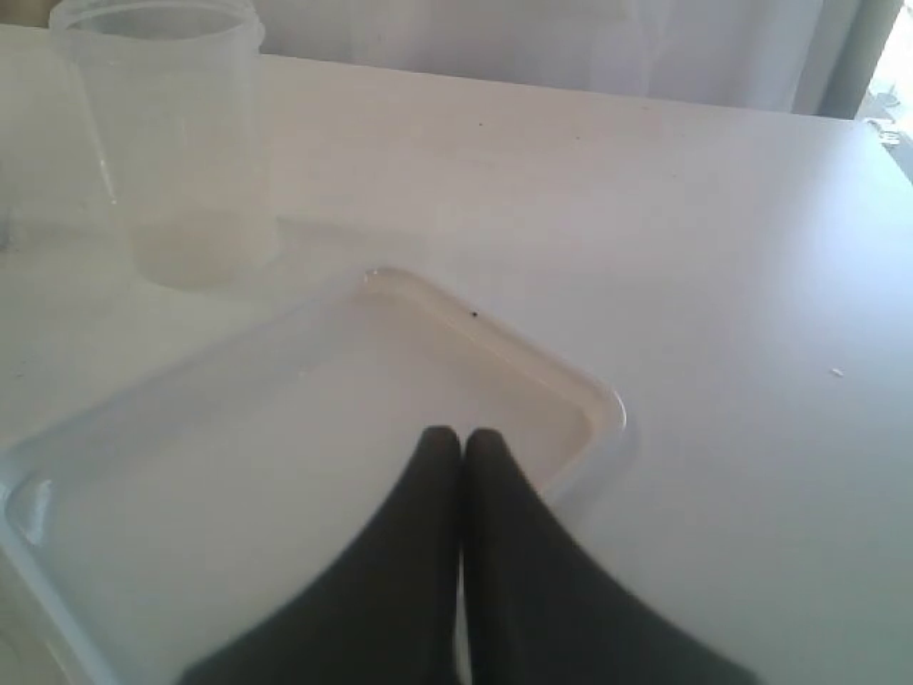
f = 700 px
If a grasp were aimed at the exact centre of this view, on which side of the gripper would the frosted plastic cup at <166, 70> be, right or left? Left.
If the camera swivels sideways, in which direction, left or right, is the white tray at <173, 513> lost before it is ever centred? Right.
